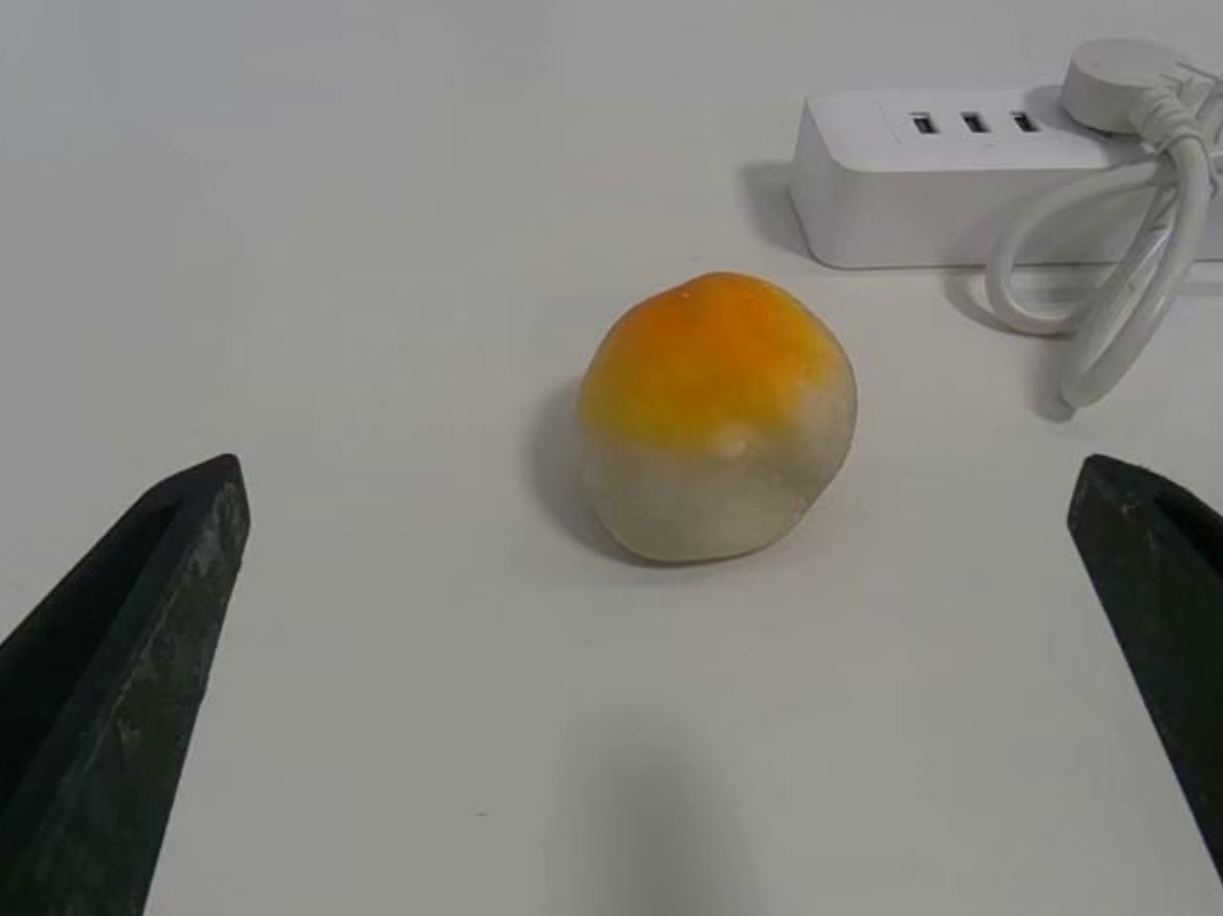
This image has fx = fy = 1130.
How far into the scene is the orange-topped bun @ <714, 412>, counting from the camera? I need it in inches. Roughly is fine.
8 inches.
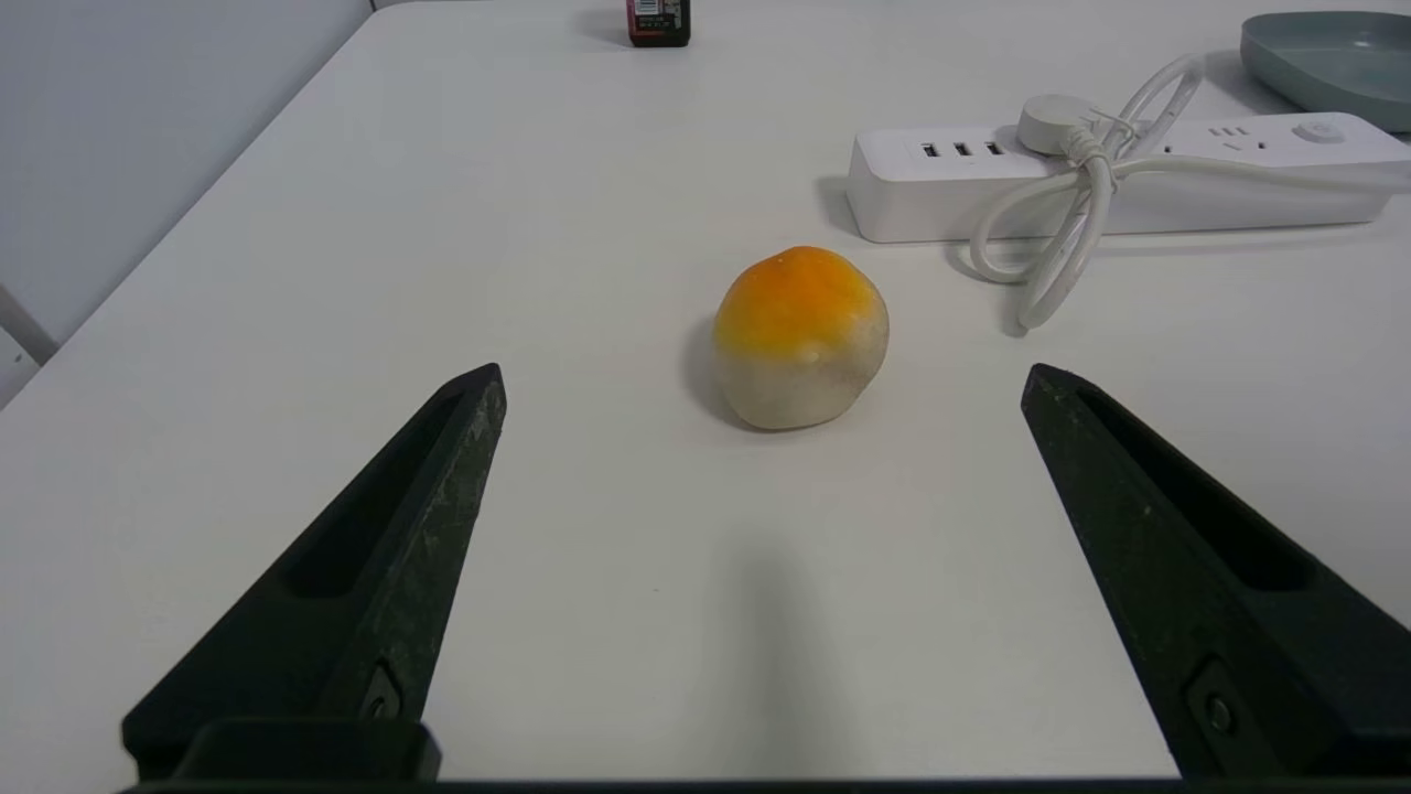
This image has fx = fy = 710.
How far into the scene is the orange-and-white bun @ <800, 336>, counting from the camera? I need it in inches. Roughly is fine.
8 inches.
